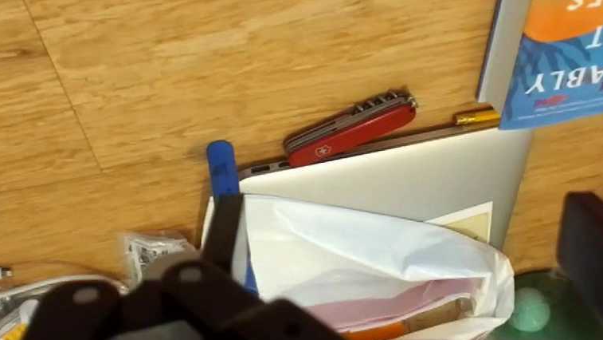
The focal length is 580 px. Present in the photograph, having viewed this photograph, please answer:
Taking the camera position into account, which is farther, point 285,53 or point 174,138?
point 174,138

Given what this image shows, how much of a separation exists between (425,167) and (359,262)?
0.286 feet

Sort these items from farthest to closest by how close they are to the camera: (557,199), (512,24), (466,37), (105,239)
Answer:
(557,199)
(105,239)
(466,37)
(512,24)

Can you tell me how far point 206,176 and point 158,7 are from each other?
0.13m

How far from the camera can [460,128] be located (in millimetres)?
404

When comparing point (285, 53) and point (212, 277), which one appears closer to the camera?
point (212, 277)

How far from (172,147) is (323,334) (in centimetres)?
29.7

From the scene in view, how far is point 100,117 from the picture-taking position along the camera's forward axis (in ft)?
1.13

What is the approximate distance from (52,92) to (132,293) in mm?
244

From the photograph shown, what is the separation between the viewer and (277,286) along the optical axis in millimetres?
450

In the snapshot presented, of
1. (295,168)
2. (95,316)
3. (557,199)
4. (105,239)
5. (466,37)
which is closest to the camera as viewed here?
(95,316)

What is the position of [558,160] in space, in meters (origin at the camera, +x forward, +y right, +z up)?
(0.465, 0.203, 0.008)

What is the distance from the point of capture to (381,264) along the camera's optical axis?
16.91 inches

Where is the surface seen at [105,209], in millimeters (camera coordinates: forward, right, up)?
(399, -134, -27)

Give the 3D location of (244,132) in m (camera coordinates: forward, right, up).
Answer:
(0.376, -0.037, 0.024)

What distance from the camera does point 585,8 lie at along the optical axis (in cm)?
32.2

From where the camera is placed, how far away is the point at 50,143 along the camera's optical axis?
1.152ft

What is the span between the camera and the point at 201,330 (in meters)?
0.10

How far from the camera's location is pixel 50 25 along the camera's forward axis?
0.980 ft

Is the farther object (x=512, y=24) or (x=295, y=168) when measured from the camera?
(x=295, y=168)

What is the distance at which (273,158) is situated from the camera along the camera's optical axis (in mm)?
397

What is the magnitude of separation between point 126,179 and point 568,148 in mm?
332

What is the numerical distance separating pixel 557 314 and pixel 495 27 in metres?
0.33
